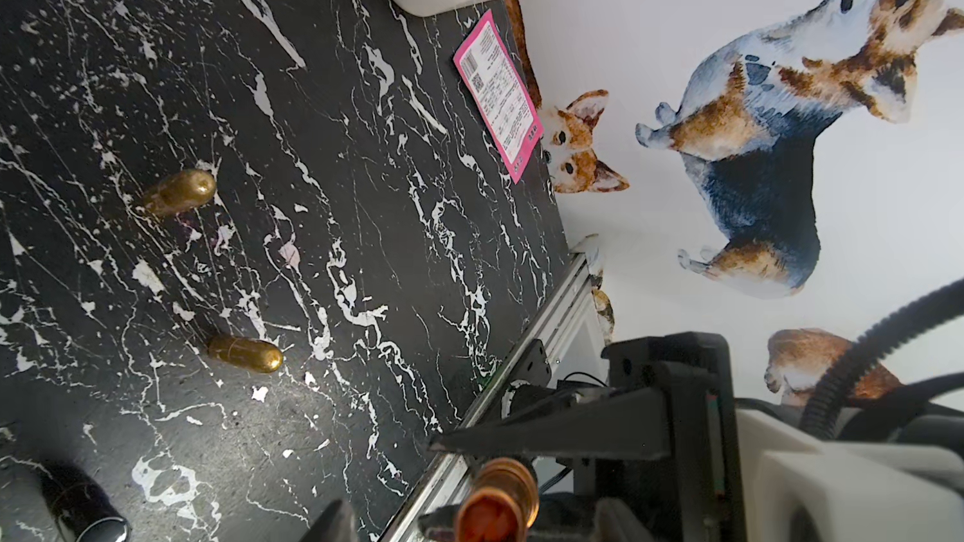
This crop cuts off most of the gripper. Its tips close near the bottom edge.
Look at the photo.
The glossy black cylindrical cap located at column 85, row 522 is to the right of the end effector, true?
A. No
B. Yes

A

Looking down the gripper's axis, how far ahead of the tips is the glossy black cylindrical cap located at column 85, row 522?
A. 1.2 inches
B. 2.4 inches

B

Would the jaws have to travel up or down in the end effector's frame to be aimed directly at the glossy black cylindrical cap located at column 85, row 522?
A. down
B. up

A

